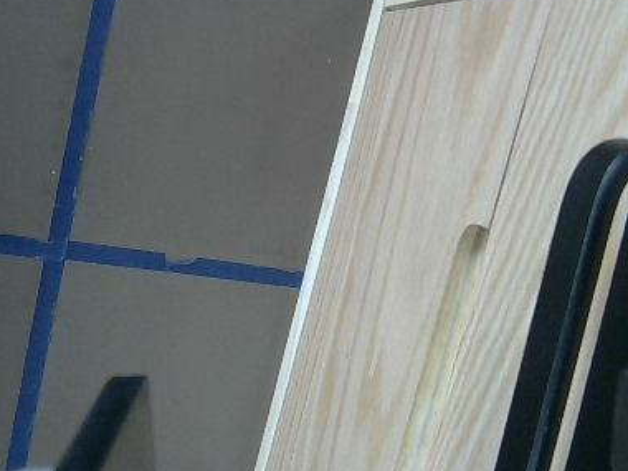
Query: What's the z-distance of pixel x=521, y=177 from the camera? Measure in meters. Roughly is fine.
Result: 0.26 meters from the camera.
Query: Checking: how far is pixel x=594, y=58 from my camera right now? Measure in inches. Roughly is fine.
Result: I'd estimate 9 inches.
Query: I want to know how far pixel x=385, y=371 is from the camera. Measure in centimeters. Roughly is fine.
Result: Close to 32 centimeters.
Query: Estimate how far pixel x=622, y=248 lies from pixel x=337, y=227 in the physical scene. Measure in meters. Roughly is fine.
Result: approx 0.21 meters
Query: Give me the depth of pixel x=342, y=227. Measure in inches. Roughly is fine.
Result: That's 15 inches.
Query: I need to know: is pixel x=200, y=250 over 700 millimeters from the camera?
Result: no
